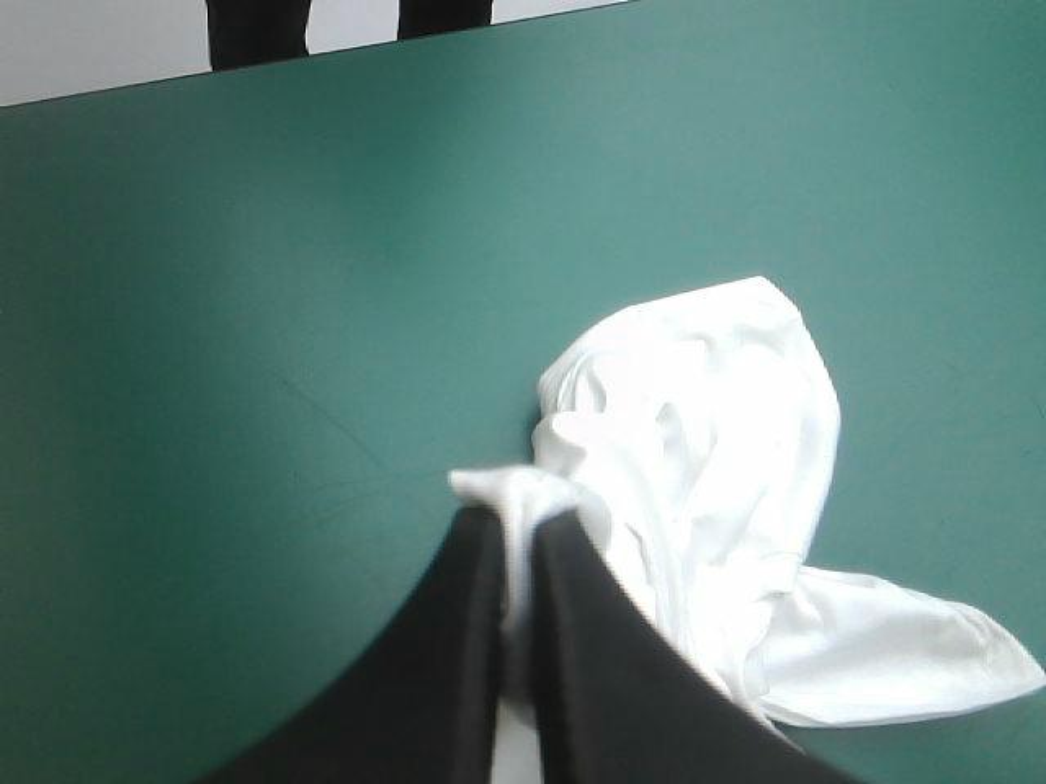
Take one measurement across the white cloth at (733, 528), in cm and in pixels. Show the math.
Physical size ≈ 23.4 cm
Opposite edges: (673, 297), (784, 720)
Apparent size = √((784 - 673)² + (720 - 297)²) = 437 px
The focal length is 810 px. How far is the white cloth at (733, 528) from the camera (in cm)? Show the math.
Depth = focal length × physical size / apparent size = 810 × 23.4 / 437 = 43.4 cm
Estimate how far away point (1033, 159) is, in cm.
59.7
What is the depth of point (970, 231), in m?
0.556
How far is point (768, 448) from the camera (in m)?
0.425
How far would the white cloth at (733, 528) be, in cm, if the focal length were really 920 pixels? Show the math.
Depth = focal length × physical size / apparent size = 920 × 23.4 / 437 = 49.3 cm
